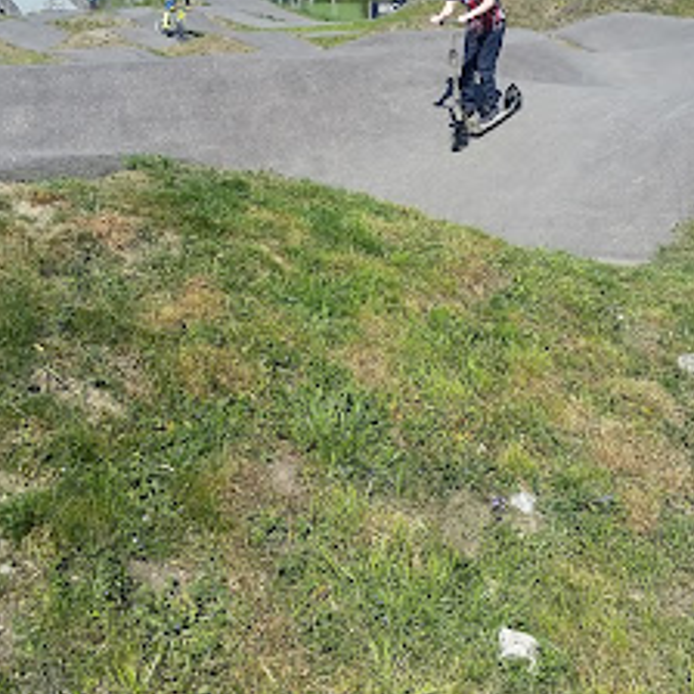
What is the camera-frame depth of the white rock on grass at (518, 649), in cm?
647.3
